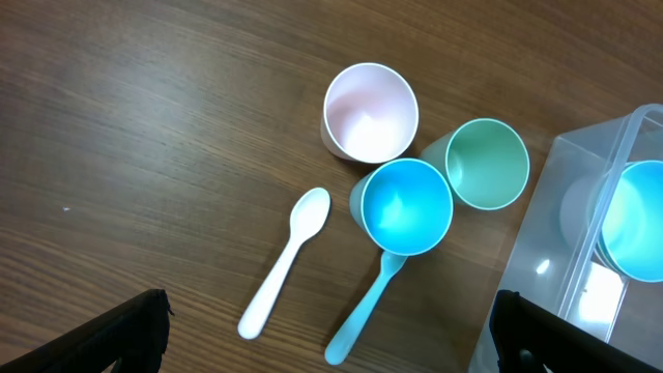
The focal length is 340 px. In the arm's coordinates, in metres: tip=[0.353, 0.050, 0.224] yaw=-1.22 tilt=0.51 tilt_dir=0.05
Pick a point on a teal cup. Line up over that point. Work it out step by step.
Teal cup: at (480, 156)
Spot straight below the gripper: (291, 229)
Offset right in the image ≈ 0.185 m
Offset up in the image ≈ 0.073 m
Image right, in the arm's axes = (cos(yaw), sin(yaw)) = (cos(-1.22), sin(-1.22)) = (0.344, -0.939)
Image up, in the arm's axes = (-sin(yaw), cos(yaw)) = (0.939, 0.344)
Move = offset right × image right + offset up × image up = 0.185 × (0.344, -0.939) + 0.073 × (0.939, 0.344) = (0.132, -0.149) m
New position = tip + move = (0.353, 0.050) + (0.132, -0.149) = (0.485, -0.099) m
Length of the move = √(0.132² + (-0.149)²) = 0.199 m
Lined up already (within 0.02 m)? 0.199 ≥ 0.02, so no
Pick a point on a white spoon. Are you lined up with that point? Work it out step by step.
White spoon: at (309, 213)
Spot straight below the gripper: (291, 229)
Offset right in the image ≈ 0.017 m
Offset up in the image ≈ 0.015 m
Image right, in the arm's axes = (cos(yaw), sin(yaw)) = (cos(-1.22), sin(-1.22)) = (0.344, -0.939)
Image up, in the arm's axes = (-sin(yaw), cos(yaw)) = (0.939, 0.344)
Move = offset right × image right + offset up × image up = 0.017 × (0.344, -0.939) + 0.015 × (0.939, 0.344) = (0.020, -0.011) m
New position = tip + move = (0.353, 0.050) + (0.020, -0.011) = (0.373, 0.039) m
Length of the move = √(0.020² + (-0.011)²) = 0.023 m
Lined up (within 0.02 m)? 0.023 ≥ 0.02, so no
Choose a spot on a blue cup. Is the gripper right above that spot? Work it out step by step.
Blue cup: at (632, 229)
Spot straight below the gripper: (291, 229)
Offset right in the image ≈ 0.380 m
Offset up in the image ≈ -0.003 m
Image right, in the arm's axes = (cos(yaw), sin(yaw)) = (cos(-1.22), sin(-1.22)) = (0.344, -0.939)
Image up, in the arm's axes = (-sin(yaw), cos(yaw)) = (0.939, 0.344)
Move = offset right × image right + offset up × image up = 0.380 × (0.344, -0.939) + (-0.003) × (0.939, 0.344) = (0.128, -0.358) m
New position = tip + move = (0.353, 0.050) + (0.128, -0.358) = (0.481, -0.308) m
Length of the move = √(0.128² + (-0.358)²) = 0.380 m
Lined up (within 0.02 m)? 0.380 ≥ 0.02, so no
